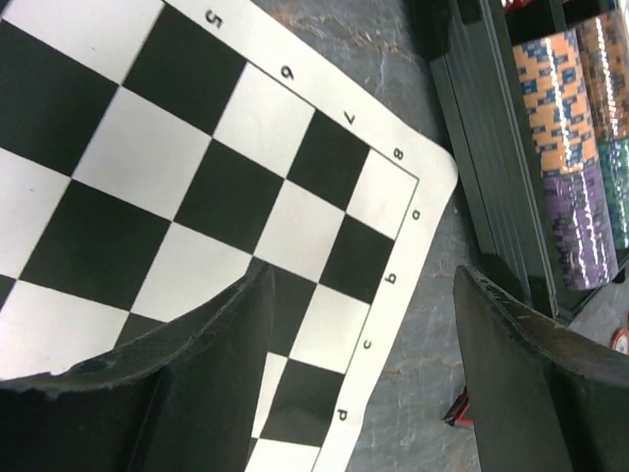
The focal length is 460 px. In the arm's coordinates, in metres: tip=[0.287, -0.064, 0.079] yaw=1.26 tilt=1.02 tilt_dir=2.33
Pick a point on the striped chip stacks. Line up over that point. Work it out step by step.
Striped chip stacks: at (560, 153)
Where the gripper would land: (267, 256)
Gap right in the image ≈ 0.129 m
Gap up in the image ≈ 0.048 m
Image right, in the arm's axes = (cos(yaw), sin(yaw)) = (cos(1.26), sin(1.26)) = (0.306, 0.952)
Image up, in the arm's axes = (-sin(yaw), cos(yaw)) = (-0.952, 0.306)
Move = gap right × image right + gap up × image up = 0.129 × (0.306, 0.952) + 0.048 × (-0.952, 0.306) = (-0.006, 0.137) m
Target = tip + move = (0.287, -0.064) + (-0.006, 0.137) = (0.281, 0.073) m
Length of the move = √((-0.006)² + 0.137²) = 0.137 m
Lined up already (within 0.02 m)? 0.137 ≥ 0.02, so no
